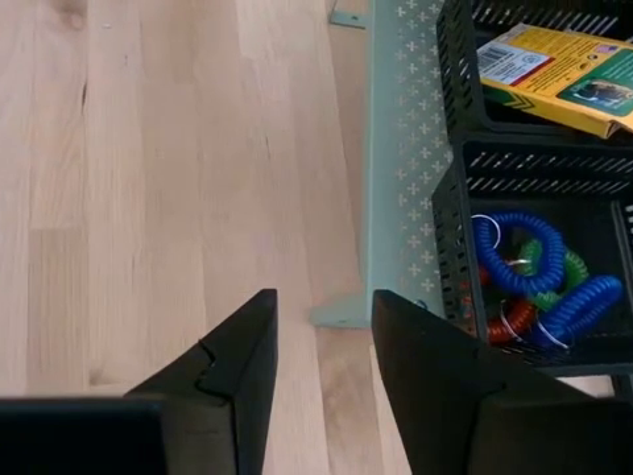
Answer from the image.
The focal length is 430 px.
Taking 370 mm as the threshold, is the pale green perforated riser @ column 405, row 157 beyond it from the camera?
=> no
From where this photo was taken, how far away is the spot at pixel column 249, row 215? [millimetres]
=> 386 mm
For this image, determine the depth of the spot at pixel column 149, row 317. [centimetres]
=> 34.9 cm
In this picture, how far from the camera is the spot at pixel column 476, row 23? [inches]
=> 11.3 in
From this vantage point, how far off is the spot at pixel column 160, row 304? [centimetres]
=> 35.3 cm
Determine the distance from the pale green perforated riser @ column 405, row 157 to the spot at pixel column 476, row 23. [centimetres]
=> 11.0 cm
